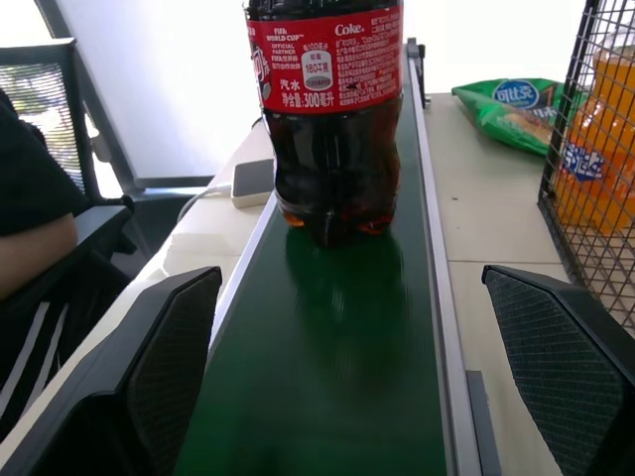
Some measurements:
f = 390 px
(1) Which lies at the greater depth: the surface at 456,134 or the surface at 126,319?
Solution: The surface at 456,134.
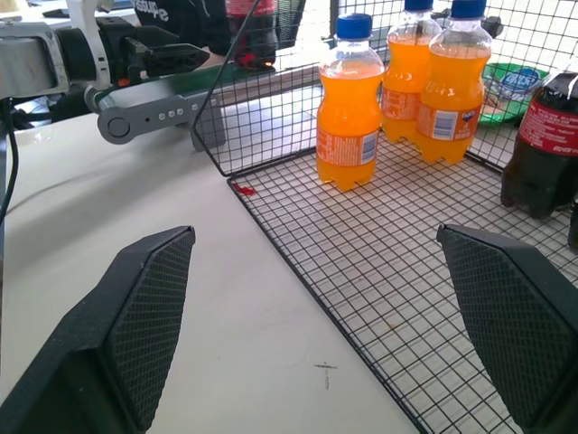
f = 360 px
(2) Which lies at the greater depth: the orange soda bottles near 349,114 or the surface at 324,197?
Solution: The surface at 324,197.
